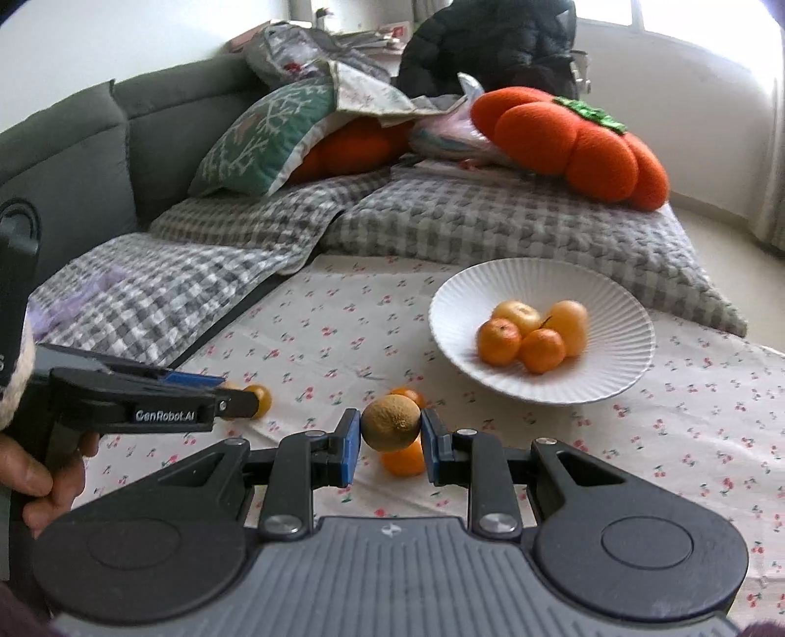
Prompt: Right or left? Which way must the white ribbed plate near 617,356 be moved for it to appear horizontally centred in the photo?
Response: left

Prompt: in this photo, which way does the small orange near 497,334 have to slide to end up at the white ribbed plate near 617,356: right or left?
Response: right

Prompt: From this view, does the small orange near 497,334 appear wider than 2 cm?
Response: yep

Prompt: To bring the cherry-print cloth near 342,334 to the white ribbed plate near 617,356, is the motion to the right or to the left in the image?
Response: right

